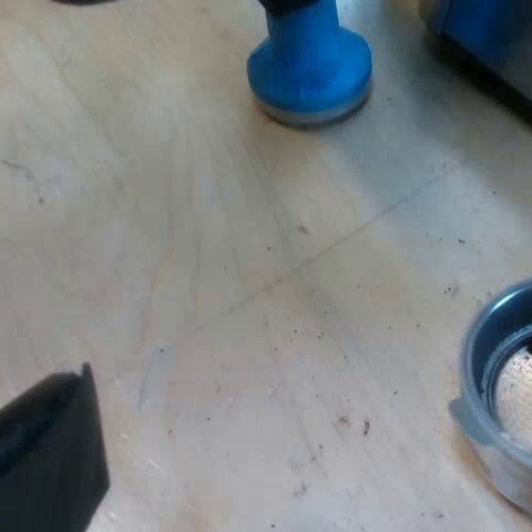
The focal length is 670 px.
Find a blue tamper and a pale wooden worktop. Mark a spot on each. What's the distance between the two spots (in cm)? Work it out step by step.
Blue tamper: at (308, 67), depth ≈ 25.5 cm
Pale wooden worktop: at (185, 277), depth ≈ 23.4 cm
Gap in the image plane ≈ 9.0 cm
Depth gap = 25.5 - 23.4 = 2.1 cm
Distance = √(gap in the image plane² + depth gap²) = √(9.0² + 2.1²) = 9.2 cm
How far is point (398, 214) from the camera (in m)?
0.244
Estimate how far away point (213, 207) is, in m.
0.250
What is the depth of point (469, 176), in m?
0.251
